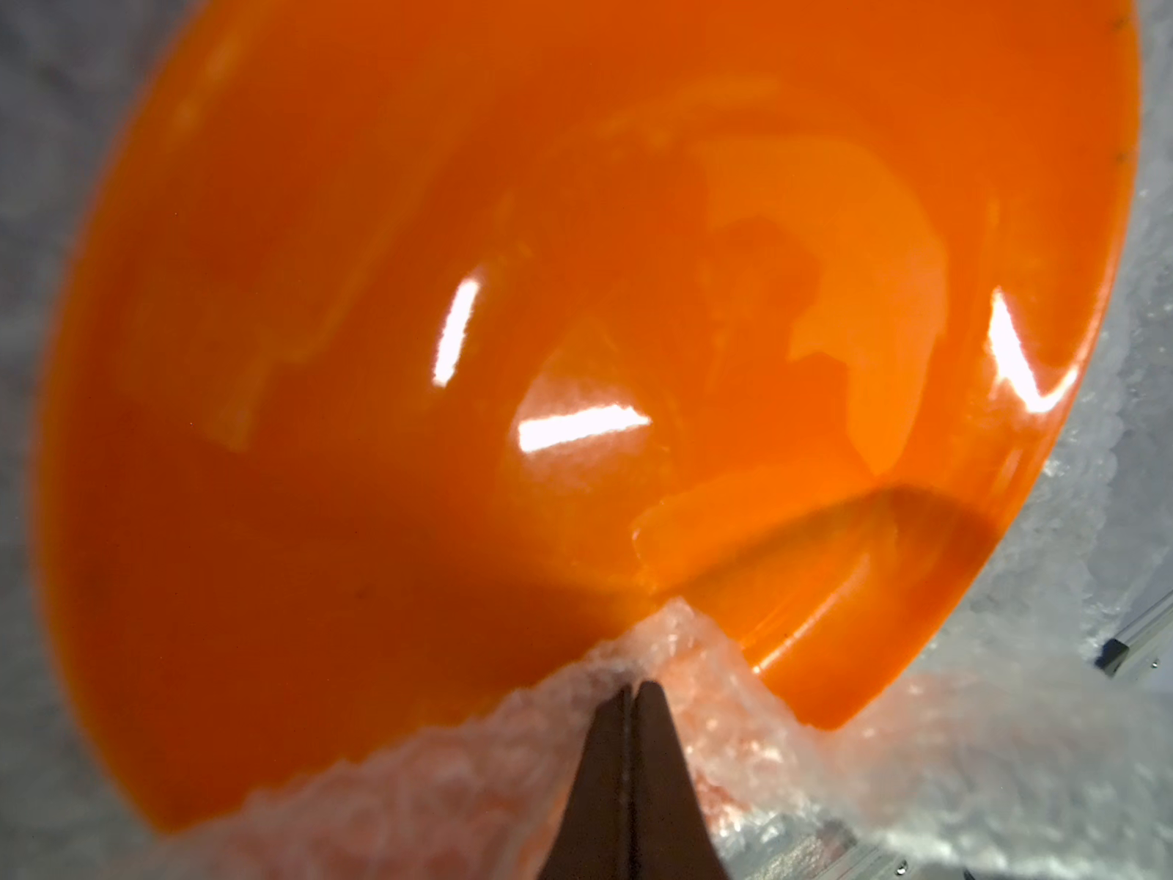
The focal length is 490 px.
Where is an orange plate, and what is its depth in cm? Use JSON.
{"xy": [443, 382], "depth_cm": 6.1}
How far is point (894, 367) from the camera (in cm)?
9.3
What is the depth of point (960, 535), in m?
0.122
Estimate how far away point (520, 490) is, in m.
0.073
